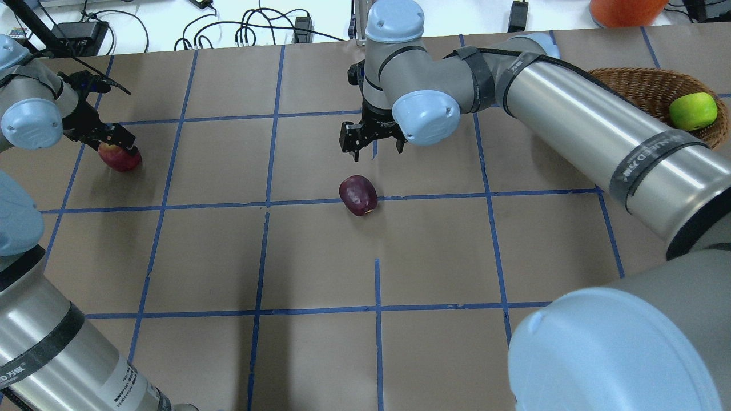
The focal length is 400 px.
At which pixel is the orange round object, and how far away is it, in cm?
(611, 13), 110.2 cm
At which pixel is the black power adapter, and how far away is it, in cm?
(86, 39), 122.5 cm
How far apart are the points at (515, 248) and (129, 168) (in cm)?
89.5
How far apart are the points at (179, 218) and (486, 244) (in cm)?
67.4
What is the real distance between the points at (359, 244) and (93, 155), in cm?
69.1
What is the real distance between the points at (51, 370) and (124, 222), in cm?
58.5
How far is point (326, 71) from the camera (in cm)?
104.4
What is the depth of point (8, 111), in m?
0.607
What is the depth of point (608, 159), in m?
0.355
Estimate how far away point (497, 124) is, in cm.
94.6
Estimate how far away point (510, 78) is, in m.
0.473
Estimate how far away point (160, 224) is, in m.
0.885
